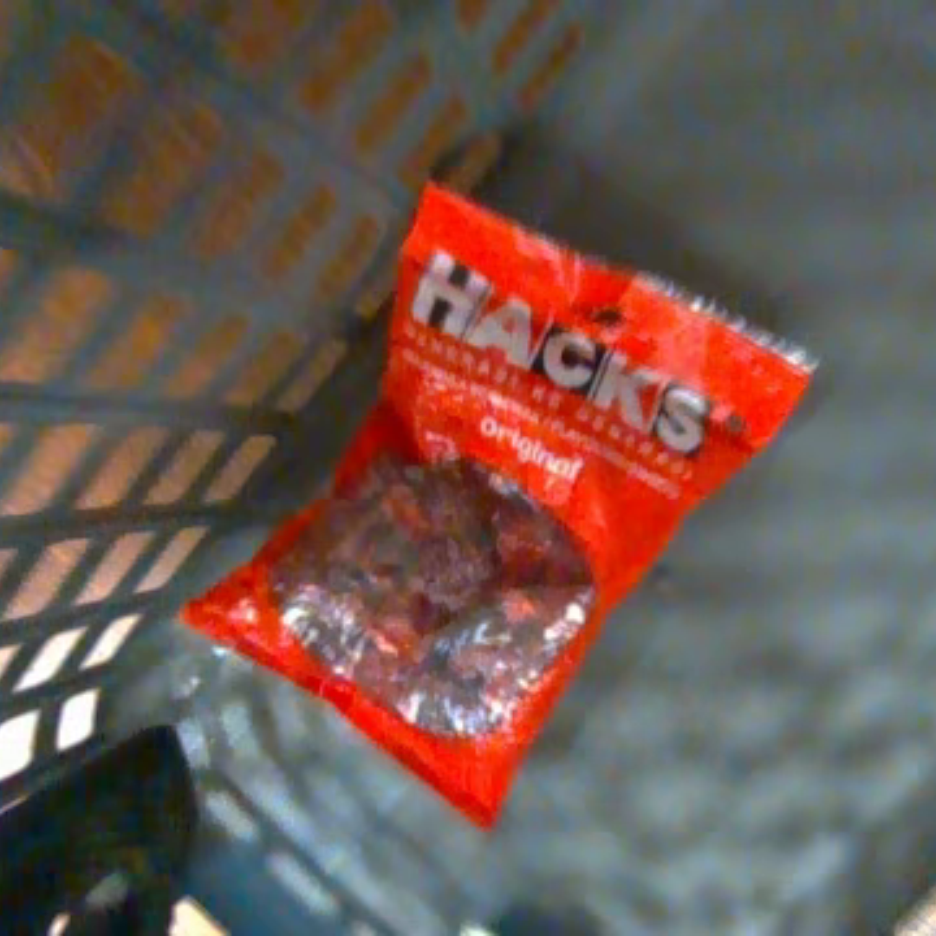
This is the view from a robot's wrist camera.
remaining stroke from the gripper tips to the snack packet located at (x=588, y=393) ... 143 mm
